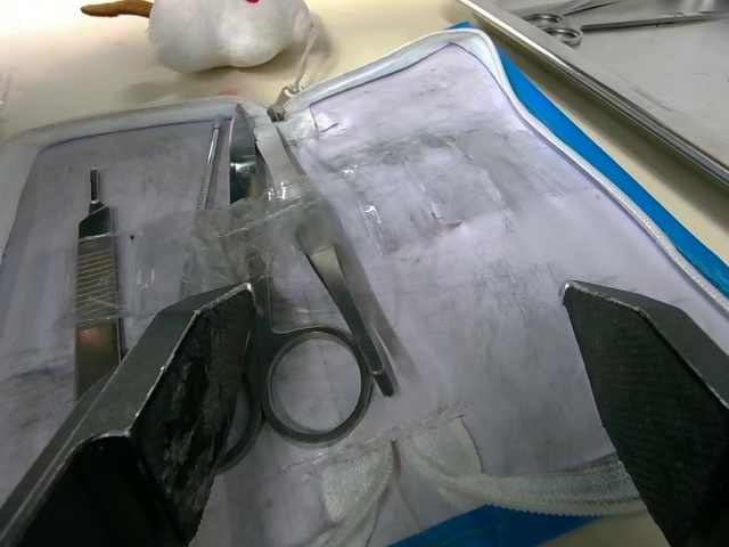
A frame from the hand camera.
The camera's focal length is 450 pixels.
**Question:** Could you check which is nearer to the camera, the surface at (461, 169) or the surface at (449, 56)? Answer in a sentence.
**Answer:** The closer one is the surface at (461, 169).

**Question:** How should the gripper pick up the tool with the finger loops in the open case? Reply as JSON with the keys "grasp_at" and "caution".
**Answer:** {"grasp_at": "the rim of an exposed finger loop", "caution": "Ease it out gently from under the clear band, and avoid knocking the tools beside it."}

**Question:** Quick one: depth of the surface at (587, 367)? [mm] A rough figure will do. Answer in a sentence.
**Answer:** Its depth is about 77 mm.

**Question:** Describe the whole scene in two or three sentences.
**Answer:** An open zip-up case with a worn, pale lining lies on a cream surface, with several metal instruments held on its left side by clear tape or plastic. A white plush toy sits behind the case, and a metal tray with more instruments is at the top right. Two dark gripper fingers reach in from the lower left and the right.

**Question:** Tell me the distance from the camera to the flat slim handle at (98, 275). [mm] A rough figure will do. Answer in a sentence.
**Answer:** The depth is 110 mm.

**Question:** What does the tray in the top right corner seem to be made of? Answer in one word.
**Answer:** Metal

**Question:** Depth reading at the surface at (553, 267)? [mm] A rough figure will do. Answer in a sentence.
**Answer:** Its depth is about 105 mm.

